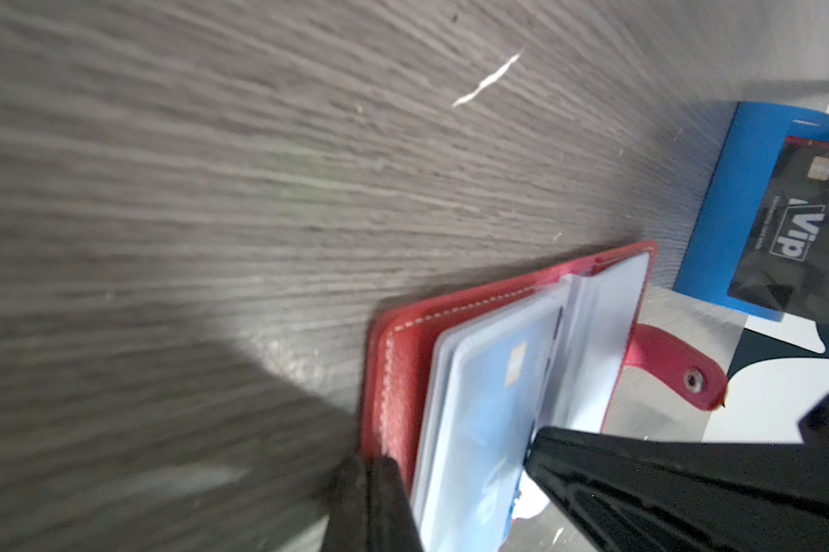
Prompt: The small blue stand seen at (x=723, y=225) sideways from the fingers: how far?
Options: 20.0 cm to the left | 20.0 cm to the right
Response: 20.0 cm to the right

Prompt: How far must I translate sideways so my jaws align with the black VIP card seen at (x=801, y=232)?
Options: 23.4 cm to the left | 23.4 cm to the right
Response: 23.4 cm to the right

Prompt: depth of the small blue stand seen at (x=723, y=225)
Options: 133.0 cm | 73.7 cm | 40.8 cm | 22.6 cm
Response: 22.6 cm

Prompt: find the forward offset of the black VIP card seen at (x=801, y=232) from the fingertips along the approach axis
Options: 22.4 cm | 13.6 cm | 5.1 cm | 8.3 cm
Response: 13.6 cm

